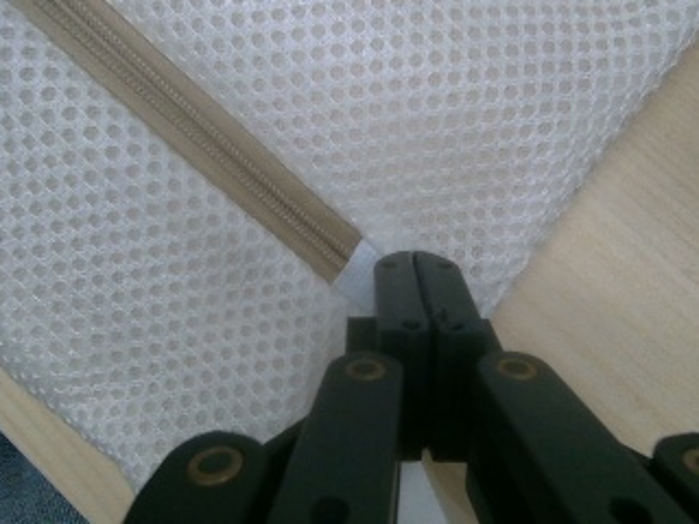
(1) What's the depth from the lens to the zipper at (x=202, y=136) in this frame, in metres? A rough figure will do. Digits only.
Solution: 0.11
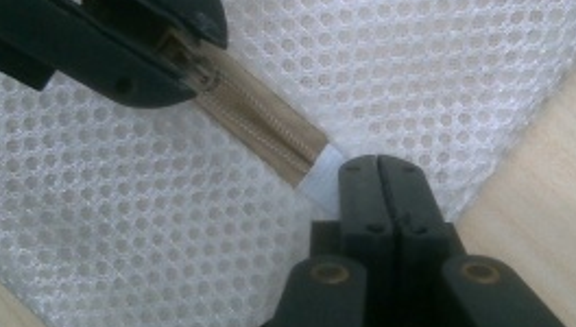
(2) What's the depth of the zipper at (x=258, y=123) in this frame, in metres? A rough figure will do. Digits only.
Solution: 0.11
